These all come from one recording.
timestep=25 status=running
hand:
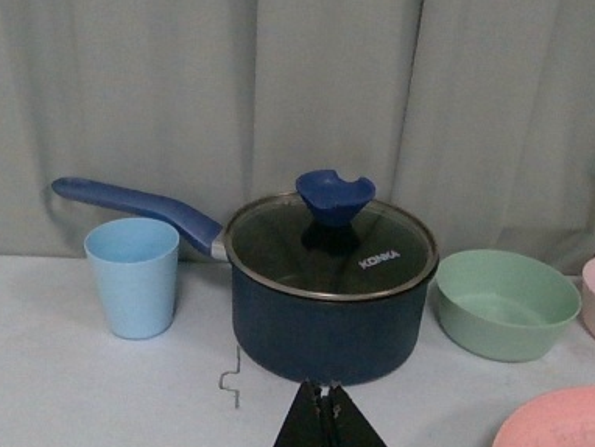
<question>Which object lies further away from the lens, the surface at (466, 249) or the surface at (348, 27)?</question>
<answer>The surface at (466, 249).</answer>
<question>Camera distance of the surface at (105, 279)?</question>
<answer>Roughly 48.3 cm.</answer>
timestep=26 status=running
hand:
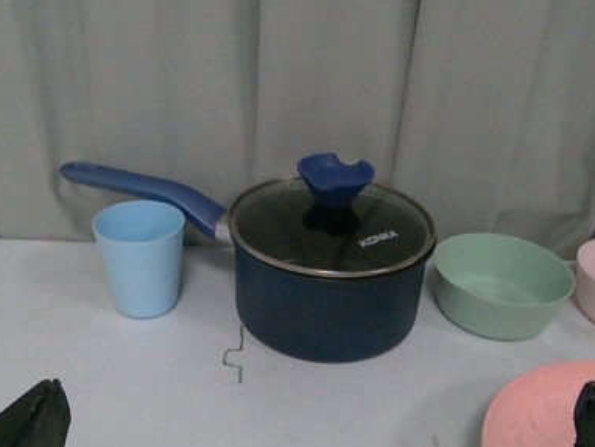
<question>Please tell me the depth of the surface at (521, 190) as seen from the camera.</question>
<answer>Roughly 61.5 cm.</answer>
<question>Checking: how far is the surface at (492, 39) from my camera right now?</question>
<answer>Roughly 52.2 cm.</answer>
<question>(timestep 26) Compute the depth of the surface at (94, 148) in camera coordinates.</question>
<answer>Roughly 57.2 cm.</answer>
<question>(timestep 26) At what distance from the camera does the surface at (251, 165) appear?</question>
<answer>Roughly 58.3 cm.</answer>
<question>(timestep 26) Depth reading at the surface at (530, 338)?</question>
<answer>Roughly 54.9 cm.</answer>
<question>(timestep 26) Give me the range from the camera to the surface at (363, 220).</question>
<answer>Roughly 51.7 cm.</answer>
